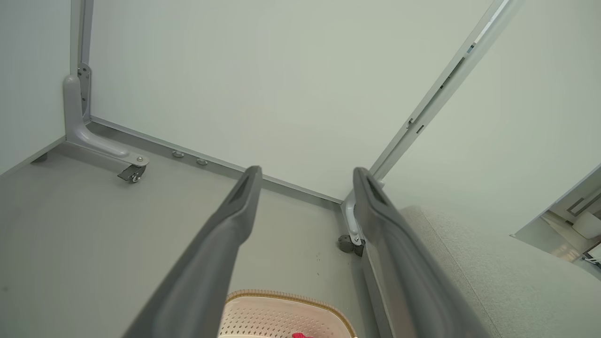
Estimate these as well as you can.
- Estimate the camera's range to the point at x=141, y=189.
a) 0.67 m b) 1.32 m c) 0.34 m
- a
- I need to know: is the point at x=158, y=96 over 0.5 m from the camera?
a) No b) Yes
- b
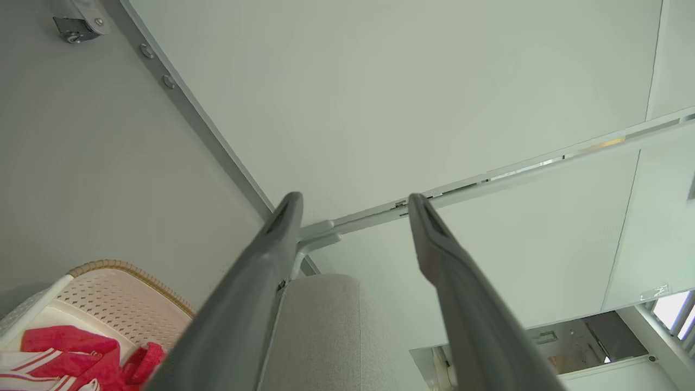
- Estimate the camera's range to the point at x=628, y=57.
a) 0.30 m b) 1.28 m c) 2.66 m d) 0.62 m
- d
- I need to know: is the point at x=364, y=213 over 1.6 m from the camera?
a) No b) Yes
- a
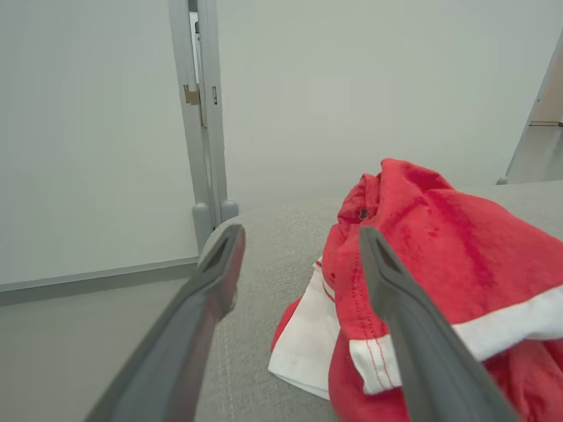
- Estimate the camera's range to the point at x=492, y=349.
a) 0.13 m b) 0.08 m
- a
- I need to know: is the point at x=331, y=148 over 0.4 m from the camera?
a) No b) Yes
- b
